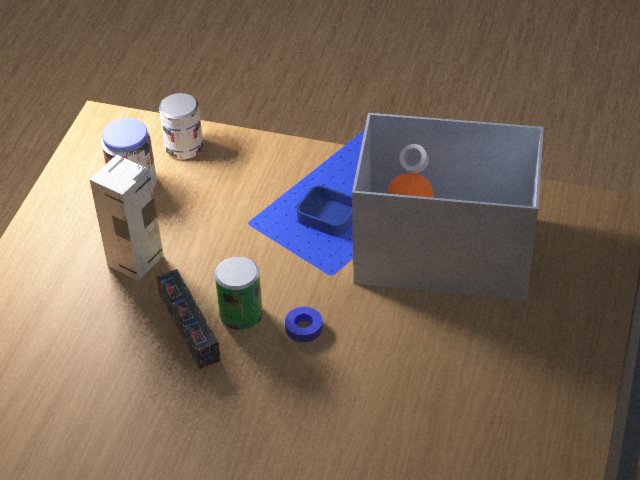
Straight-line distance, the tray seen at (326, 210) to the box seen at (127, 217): 0.40 m.
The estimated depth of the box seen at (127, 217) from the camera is 2.23 m.
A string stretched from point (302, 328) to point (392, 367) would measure 0.17 m.
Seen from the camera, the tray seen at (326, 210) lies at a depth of 2.45 m.
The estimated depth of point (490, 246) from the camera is 2.21 m.
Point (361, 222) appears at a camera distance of 2.21 m.
